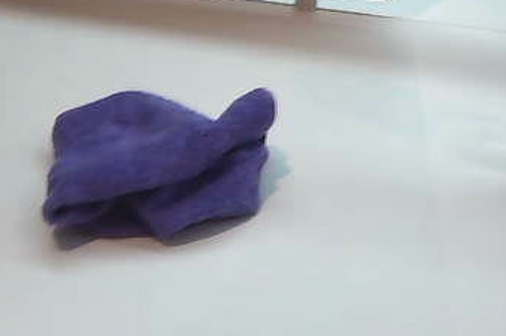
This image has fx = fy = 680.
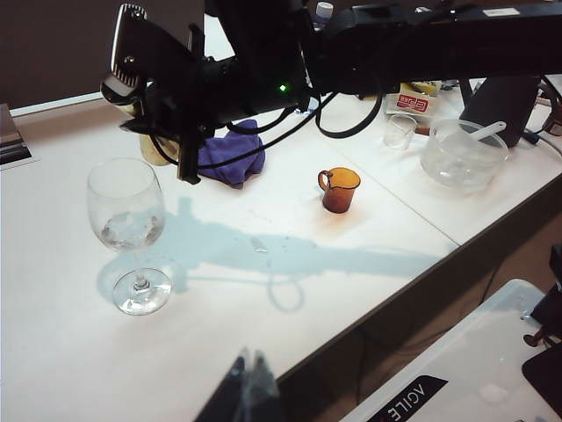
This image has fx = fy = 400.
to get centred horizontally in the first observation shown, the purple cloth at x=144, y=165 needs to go right.
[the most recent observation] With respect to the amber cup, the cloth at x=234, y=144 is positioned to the left in the frame.
